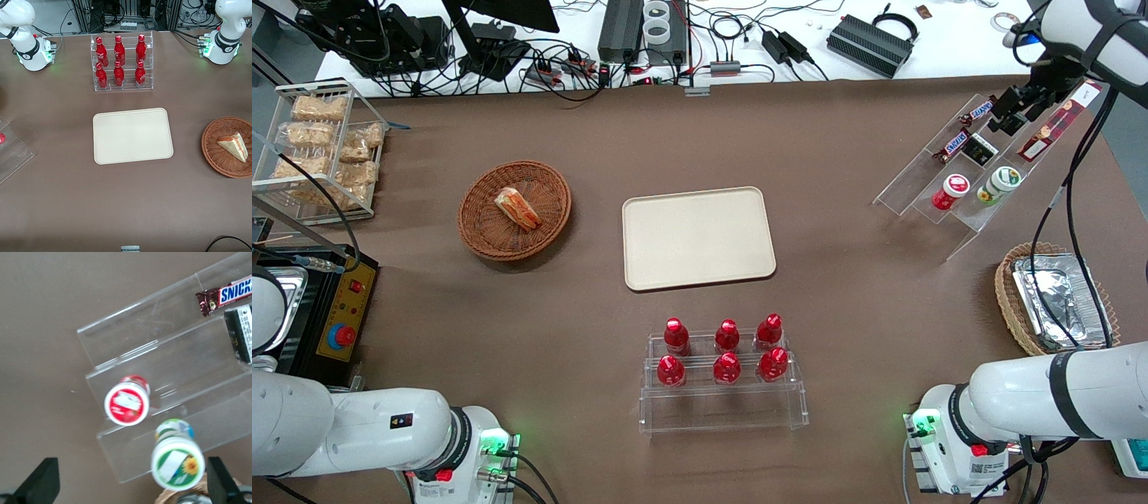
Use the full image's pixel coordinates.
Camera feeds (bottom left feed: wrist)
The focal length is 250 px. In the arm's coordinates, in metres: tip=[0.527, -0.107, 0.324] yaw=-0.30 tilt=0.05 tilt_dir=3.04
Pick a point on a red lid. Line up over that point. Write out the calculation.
Red lid: at (127, 401)
Going straight down, the gripper lands at: (149, 395)
Error right in the image ≈ -0.028 m
Error up in the image ≈ -0.005 m
Image right, in the arm's axes = (cos(yaw), sin(yaw)) = (cos(-0.30), sin(-0.30)) = (0.955, -0.296)
Image up, in the arm's axes = (-sin(yaw), cos(yaw)) = (0.296, 0.955)
Move = error right × image right + error up × image up = -0.028 × (0.955, -0.296) + (-0.005) × (0.296, 0.955) = (-0.028, 0.004) m
New position = tip + move = (0.527, -0.107) + (-0.028, 0.004) = (0.499, -0.103) m
Distance to move = √((-0.028)² + 0.004²) = 0.028 m
Already lined up (within 0.02 m)? 0.028 ≥ 0.02, so no
